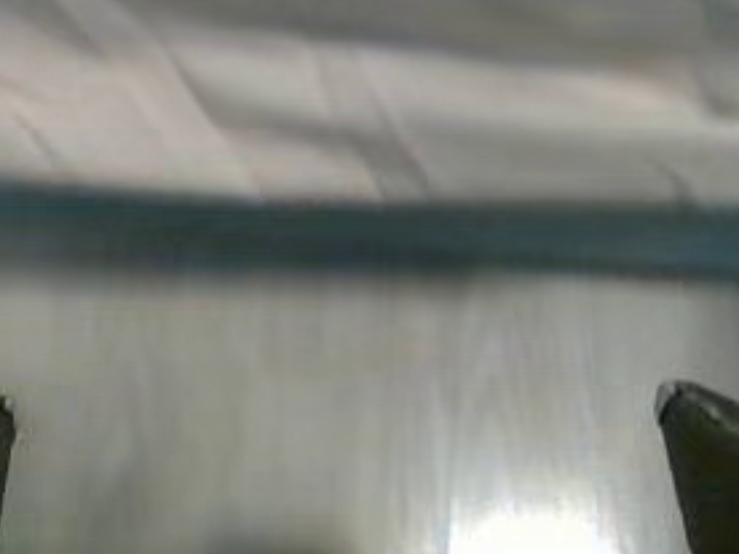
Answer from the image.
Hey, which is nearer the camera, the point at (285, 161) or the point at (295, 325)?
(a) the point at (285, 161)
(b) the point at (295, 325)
a
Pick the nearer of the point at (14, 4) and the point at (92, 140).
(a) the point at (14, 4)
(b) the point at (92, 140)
a
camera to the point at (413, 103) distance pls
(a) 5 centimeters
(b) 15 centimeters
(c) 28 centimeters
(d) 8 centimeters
c
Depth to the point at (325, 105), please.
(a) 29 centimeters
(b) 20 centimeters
a
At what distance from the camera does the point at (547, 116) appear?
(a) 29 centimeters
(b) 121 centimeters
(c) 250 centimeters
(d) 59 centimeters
a
